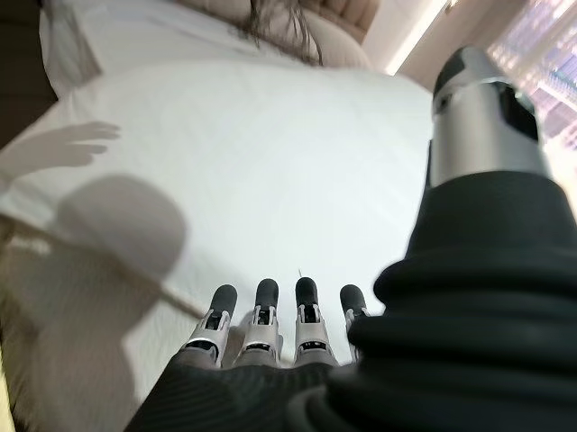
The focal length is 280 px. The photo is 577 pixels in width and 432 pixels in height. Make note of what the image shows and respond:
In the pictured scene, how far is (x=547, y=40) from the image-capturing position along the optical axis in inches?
86.18

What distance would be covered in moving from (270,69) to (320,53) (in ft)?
3.126

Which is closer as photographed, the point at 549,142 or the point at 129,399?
the point at 129,399

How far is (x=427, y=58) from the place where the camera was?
261.0 cm

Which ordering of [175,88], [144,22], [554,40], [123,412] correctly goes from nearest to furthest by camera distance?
[123,412], [175,88], [144,22], [554,40]

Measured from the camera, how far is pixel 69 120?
37.7cm

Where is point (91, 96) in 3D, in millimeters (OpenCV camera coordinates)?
(-285, -178, 401)

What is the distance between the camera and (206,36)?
2.921 feet

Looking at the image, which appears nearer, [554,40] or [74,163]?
[74,163]

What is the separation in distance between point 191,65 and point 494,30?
298.0 cm

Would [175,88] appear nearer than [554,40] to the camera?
Yes

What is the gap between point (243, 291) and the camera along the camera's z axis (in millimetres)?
292

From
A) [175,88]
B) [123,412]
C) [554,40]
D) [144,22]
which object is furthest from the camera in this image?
[554,40]

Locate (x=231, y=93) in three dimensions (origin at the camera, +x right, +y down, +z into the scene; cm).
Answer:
(-10.2, -22.5, 49.3)

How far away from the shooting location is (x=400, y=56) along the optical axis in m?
2.688

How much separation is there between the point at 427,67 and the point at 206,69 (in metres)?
2.818

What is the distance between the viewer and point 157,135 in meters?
0.378

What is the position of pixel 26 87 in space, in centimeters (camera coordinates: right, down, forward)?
(-60.3, -30.4, 63.1)

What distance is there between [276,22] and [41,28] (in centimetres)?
83.7

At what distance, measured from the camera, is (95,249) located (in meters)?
0.319

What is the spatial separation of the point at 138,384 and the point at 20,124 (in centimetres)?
61.6

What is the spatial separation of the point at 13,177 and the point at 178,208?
0.692 feet

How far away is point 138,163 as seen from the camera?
1.147 feet
